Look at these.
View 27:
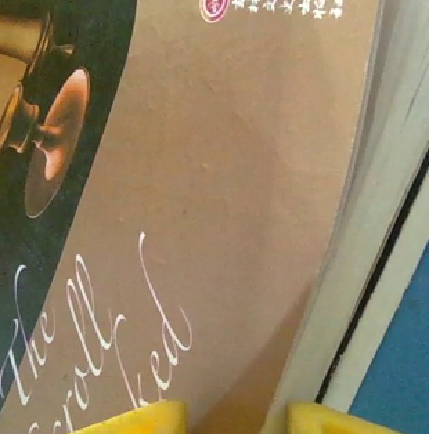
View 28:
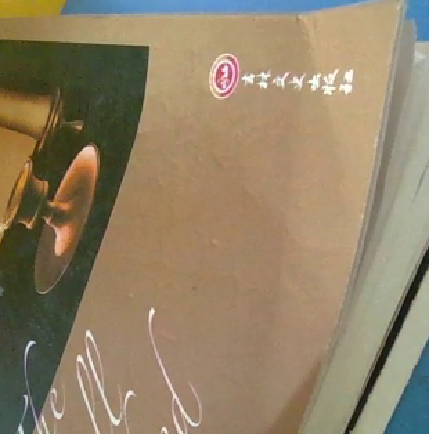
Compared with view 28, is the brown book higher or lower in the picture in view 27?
higher
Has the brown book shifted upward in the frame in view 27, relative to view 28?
yes
